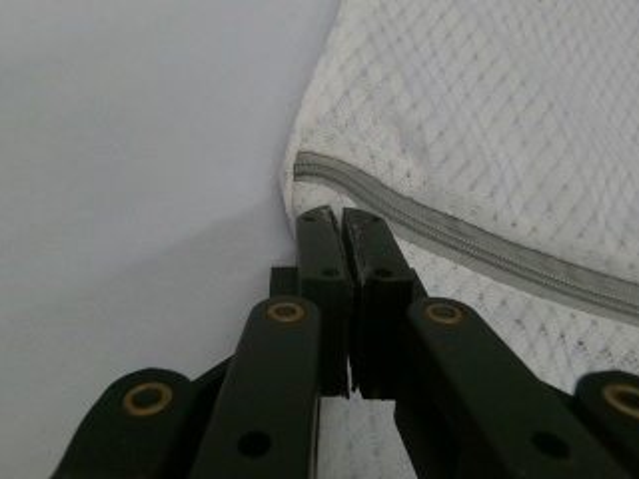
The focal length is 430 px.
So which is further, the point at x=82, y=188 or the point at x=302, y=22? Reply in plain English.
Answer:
The point at x=302, y=22 is further away.
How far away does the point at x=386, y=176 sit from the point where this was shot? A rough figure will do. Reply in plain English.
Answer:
Around 14 centimetres.
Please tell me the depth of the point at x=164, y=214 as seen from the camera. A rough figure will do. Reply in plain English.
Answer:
About 11 centimetres.
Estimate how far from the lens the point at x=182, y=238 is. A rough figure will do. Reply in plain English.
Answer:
Roughly 11 centimetres.
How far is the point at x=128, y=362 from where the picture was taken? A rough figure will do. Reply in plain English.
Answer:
About 10 centimetres.
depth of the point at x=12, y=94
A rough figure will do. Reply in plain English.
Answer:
I'd say 11 centimetres.
